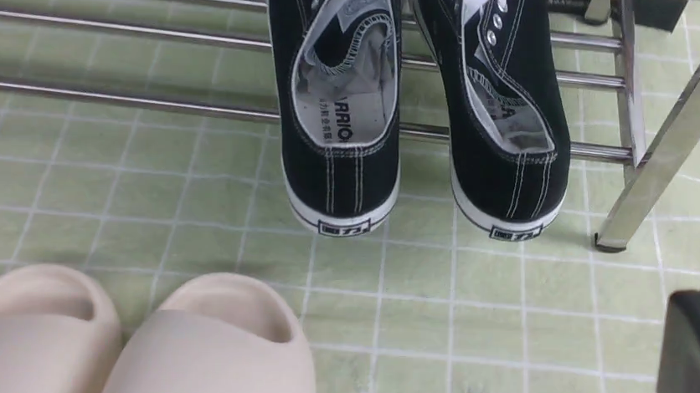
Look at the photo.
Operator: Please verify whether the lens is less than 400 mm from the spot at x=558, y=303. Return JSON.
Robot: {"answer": false}
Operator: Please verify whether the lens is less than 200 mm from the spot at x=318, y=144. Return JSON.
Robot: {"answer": false}
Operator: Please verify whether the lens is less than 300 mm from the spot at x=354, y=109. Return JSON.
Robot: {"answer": false}
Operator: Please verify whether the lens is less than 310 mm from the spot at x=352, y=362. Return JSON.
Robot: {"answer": false}
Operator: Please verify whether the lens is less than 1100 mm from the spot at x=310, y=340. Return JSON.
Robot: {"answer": true}
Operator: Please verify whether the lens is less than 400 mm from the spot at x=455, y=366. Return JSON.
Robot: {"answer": false}
